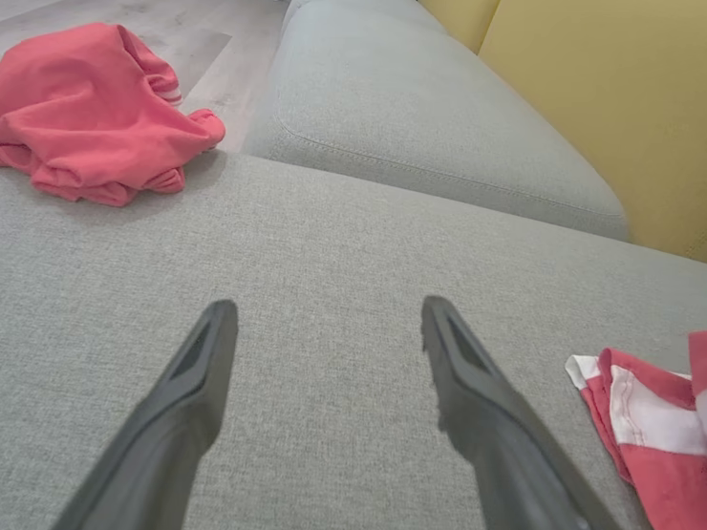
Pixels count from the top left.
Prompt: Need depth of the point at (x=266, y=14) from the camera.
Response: Approximately 276.1 centimeters.

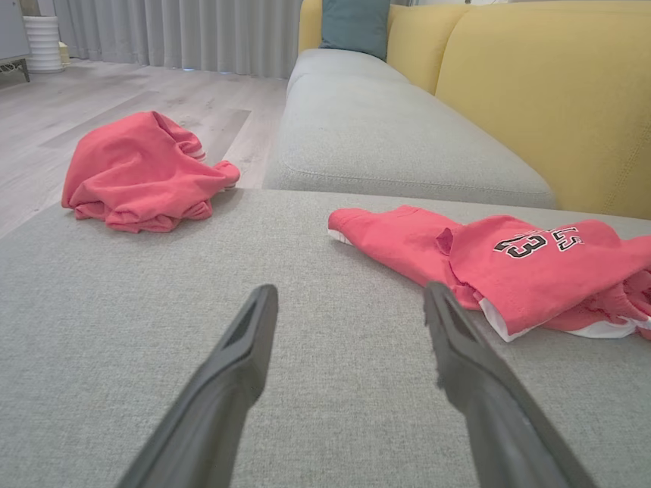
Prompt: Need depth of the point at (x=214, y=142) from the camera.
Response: Approximately 177.1 centimeters.

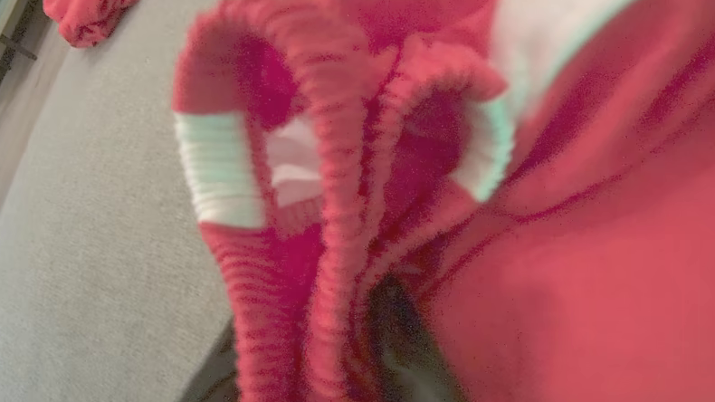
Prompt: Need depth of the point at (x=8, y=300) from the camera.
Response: Approximately 33.2 centimeters.

